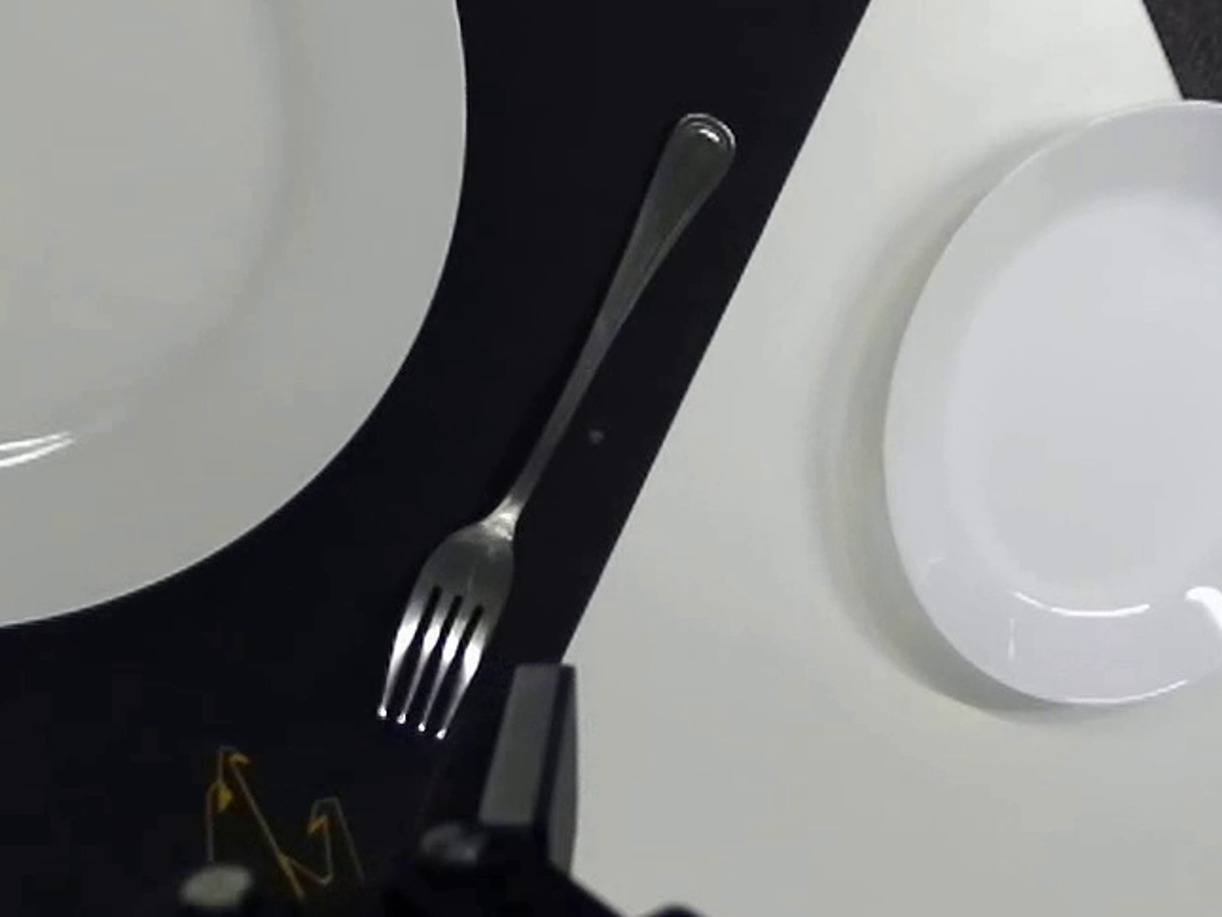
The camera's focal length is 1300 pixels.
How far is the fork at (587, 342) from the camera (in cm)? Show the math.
Physical span ≈ 18.4 cm
Opposite edges: (397, 723), (702, 113)
Span in pixels = √((702 − 397)² + (723 − 113)²) = 682 px
Depth = focal length × physical span ÷ span in pixels = 1300 × 18.4 ÷ 682 = 35.1 cm
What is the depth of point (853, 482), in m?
0.392
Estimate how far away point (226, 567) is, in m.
0.335
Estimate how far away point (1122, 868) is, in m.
0.471
